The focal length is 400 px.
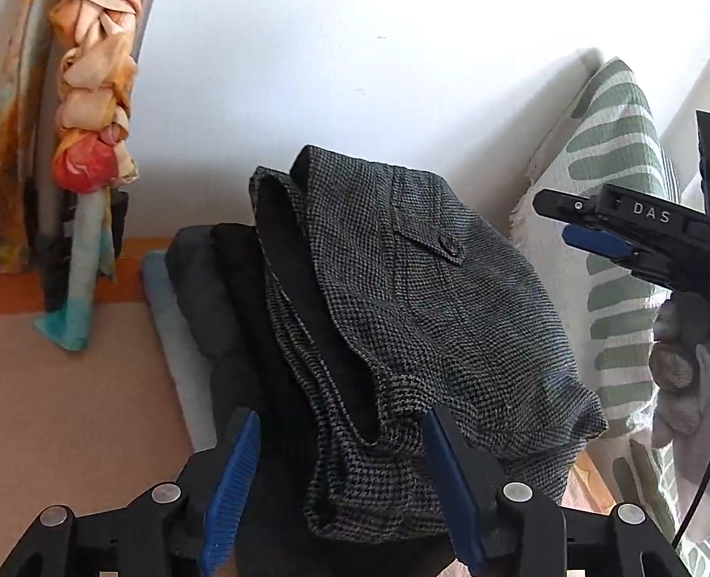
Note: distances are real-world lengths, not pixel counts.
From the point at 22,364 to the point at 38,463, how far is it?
0.070m

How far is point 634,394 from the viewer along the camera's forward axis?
40.6 centimetres

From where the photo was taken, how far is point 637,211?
6.52 inches

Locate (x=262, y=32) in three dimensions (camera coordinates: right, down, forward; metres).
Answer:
(-0.067, -0.193, 0.247)

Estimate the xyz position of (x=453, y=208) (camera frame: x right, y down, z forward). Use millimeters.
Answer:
(76, -63, 300)

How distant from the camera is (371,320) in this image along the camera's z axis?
174 millimetres

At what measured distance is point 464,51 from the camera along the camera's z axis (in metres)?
0.341

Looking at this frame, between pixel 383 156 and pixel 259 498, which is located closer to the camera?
pixel 259 498

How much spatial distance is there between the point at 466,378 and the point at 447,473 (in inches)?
3.44

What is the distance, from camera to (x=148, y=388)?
229 millimetres

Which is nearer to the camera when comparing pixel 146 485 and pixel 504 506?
pixel 504 506

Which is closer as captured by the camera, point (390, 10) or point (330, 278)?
point (330, 278)

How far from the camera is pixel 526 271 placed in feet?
0.927

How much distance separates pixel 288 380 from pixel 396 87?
0.296m

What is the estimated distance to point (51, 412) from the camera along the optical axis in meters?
0.180

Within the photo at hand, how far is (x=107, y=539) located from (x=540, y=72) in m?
0.552

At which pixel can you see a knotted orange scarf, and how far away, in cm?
(91, 98), 14.0 cm

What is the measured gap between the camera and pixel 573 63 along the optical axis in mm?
414
